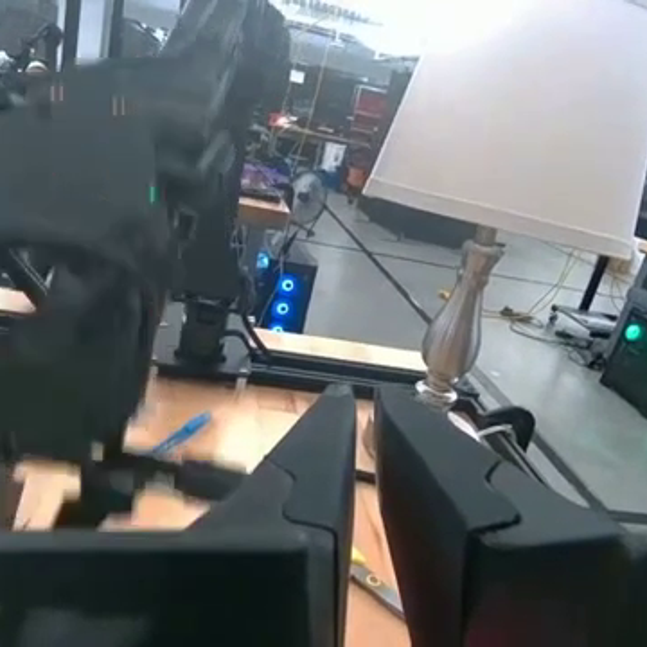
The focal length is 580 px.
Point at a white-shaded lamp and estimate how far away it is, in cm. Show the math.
Position in the image: (516, 146)
Endpoints: (375, 167), (634, 218)
Span in the image = √((634 - 375)² + (218 - 167)²) = 264 px
Real span ≈ 23.1 cm
Distance = focal length · real span / span in the image = 580 · 23.1 / 264 = 50.8 cm
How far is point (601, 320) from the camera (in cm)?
440.9
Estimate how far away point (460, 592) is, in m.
0.065
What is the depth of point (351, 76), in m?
4.700
